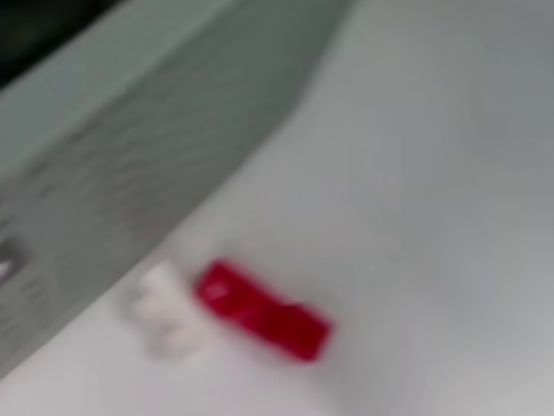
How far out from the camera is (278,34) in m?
0.18

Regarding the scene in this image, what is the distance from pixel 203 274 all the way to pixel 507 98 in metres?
0.14

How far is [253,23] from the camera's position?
0.16 m

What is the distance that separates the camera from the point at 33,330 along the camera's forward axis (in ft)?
0.69

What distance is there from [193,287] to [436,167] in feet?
0.34

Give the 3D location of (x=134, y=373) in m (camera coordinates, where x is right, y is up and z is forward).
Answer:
(-0.048, -0.056, 0.249)

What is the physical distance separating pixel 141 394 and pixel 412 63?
0.17m

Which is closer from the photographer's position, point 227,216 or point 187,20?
point 187,20

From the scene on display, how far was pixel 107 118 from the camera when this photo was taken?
0.14 meters

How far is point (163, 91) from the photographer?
0.15 metres

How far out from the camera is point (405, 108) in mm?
298

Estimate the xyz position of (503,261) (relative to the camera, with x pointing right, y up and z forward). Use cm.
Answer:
(8.4, -2.0, 28.6)

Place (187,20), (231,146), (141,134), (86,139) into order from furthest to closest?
1. (231,146)
2. (141,134)
3. (86,139)
4. (187,20)

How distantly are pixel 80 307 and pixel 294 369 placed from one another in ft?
0.25

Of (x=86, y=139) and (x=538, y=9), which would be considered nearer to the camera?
(x=86, y=139)

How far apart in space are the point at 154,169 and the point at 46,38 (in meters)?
0.09

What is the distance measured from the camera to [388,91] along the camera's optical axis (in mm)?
299

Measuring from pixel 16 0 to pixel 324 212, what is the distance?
5.01 inches

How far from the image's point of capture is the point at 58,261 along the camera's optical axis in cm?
17.9

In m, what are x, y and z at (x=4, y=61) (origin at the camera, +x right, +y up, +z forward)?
(-0.091, 0.049, 0.248)

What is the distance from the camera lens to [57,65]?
0.11 m

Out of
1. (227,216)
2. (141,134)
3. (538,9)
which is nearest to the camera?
(141,134)
